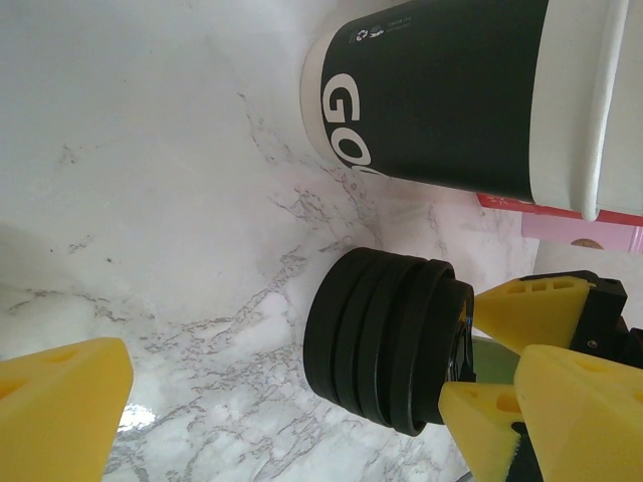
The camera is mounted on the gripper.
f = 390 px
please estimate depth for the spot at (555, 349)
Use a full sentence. From the viewpoint of this photo, the spot at (555, 349) is 8.5 centimetres away.
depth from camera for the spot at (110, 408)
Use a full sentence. The distance from the camera to the spot at (110, 408) is 8.7 centimetres.
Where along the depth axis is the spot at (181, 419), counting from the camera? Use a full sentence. The distance from the camera to the spot at (181, 419) is 14.3 centimetres.
